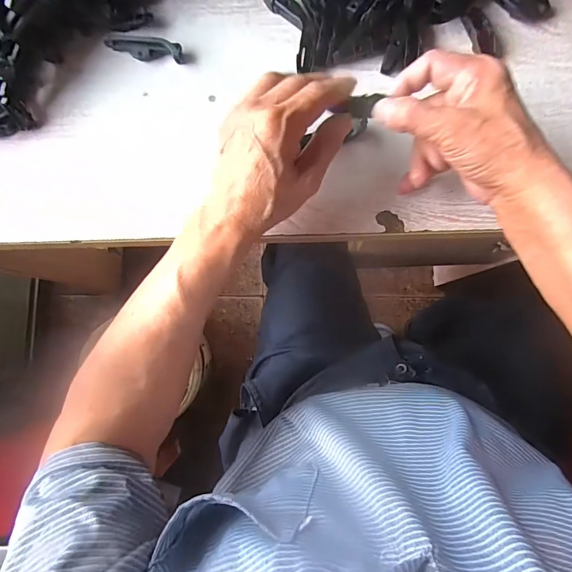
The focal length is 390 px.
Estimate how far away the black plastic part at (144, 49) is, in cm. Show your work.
Opposite edges: (105, 45), (182, 51)
True span ≈ 7.4 cm
Span in pixels = √((182 − 105)² + (51 − 45)²) = 77 px
Depth = focal length × true span ÷ span in pixels = 390 × 7.4 ÷ 77 = 37.5 cm
